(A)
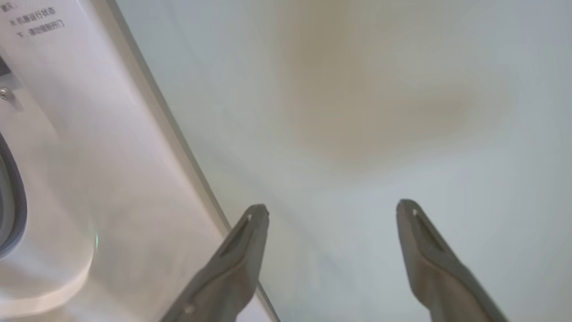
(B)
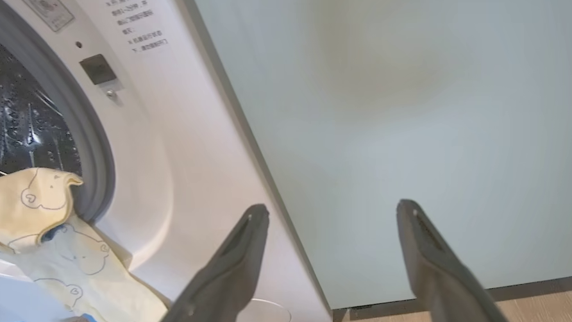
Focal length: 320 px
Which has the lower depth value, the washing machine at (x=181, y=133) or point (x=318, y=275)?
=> the washing machine at (x=181, y=133)
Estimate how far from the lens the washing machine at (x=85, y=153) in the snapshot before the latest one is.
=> 22.7 cm
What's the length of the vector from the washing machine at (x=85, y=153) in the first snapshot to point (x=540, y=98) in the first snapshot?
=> 29.5 cm
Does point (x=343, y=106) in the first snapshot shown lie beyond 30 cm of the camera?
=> no
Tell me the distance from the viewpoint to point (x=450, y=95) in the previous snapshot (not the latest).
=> 17.7 cm
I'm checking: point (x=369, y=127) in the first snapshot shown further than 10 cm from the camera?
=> yes
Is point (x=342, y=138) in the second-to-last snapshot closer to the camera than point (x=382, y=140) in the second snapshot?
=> yes
